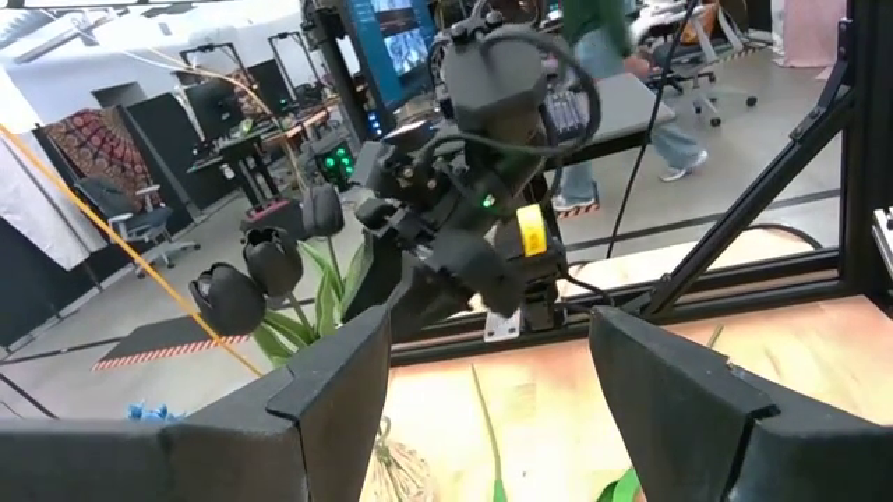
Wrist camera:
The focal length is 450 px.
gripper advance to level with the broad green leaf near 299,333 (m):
0.187
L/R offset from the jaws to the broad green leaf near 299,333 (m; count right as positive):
-0.119
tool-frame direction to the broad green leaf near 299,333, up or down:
down
